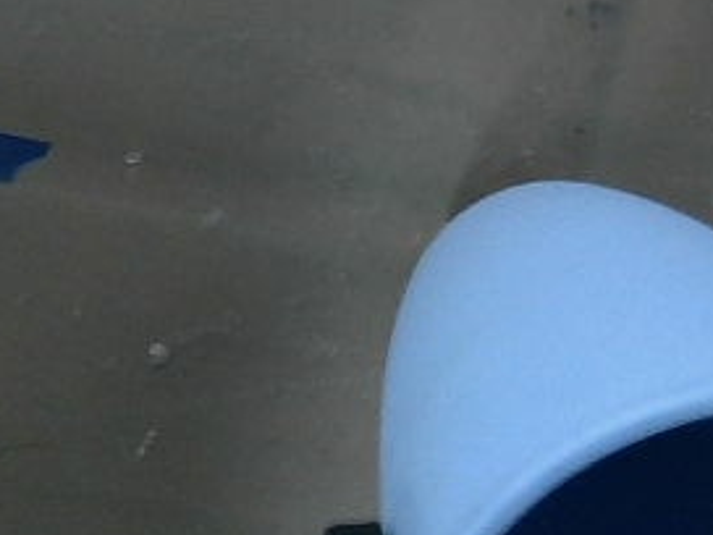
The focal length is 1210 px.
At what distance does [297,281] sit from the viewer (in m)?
0.249

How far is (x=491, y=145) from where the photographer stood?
24.3 centimetres

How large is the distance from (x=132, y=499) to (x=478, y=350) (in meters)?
0.118

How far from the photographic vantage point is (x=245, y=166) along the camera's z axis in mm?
241

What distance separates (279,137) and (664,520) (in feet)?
0.328

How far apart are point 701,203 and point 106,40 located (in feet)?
0.408

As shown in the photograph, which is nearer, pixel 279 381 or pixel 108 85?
pixel 108 85

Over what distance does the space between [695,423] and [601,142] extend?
59 mm

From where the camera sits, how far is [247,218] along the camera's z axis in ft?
0.801

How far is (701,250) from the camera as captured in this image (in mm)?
182

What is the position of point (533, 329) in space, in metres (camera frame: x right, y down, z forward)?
(0.024, 0.008, 0.164)

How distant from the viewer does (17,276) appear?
244mm

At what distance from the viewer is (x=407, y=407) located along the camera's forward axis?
0.592 ft

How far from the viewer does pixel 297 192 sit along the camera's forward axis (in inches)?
9.57

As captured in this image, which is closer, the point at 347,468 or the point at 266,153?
the point at 266,153

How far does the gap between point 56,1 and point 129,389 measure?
81 mm

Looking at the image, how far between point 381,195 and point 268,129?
0.026 meters

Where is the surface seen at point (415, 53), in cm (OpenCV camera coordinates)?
(1.2, -4.2, 23.6)

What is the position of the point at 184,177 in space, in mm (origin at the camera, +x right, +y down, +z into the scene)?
(-34, -18, 240)

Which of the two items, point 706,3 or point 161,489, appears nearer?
point 706,3

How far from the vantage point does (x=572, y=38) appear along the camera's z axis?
23.8 centimetres
